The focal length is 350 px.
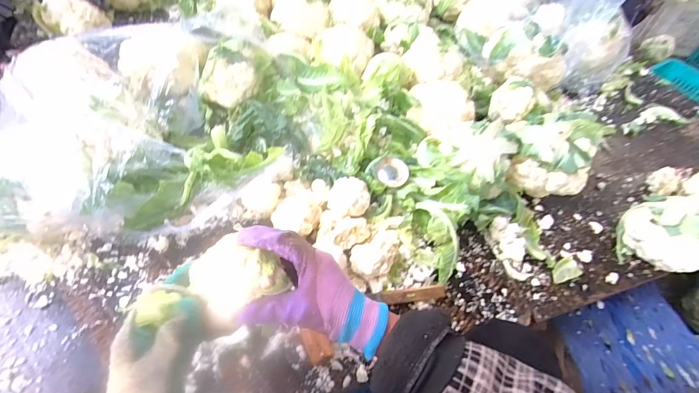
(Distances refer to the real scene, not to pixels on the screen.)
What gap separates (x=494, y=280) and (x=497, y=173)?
195 mm

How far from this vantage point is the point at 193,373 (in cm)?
47.3

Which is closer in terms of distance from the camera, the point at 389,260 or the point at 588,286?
the point at 389,260

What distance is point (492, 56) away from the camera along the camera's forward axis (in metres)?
0.990

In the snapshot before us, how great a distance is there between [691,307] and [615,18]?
0.900 meters

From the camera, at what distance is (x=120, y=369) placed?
288 millimetres

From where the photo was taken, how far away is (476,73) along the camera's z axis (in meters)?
1.073

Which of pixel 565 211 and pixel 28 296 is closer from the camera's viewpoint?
pixel 28 296

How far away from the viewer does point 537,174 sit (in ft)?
2.269

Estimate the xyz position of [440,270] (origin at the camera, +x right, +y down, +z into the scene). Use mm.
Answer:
(155, 125, 593)

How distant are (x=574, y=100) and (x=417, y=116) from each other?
0.637 meters

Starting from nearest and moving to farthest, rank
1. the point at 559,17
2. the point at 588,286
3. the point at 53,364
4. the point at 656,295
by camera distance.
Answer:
the point at 53,364 < the point at 588,286 < the point at 656,295 < the point at 559,17

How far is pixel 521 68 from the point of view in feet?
3.098

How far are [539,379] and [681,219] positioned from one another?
0.521 m

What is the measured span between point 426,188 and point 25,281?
2.185 feet

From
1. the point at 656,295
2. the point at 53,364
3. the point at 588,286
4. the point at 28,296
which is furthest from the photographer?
the point at 656,295

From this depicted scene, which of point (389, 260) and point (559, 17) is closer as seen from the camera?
point (389, 260)

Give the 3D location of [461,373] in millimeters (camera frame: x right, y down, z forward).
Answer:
(104, 164, 326)

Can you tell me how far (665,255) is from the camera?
0.635 metres

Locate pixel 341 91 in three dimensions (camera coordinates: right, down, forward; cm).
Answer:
(-1.8, -23.0, 76.7)

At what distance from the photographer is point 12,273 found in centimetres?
54.2

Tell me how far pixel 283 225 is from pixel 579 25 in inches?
40.08

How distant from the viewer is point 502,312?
1.869 ft
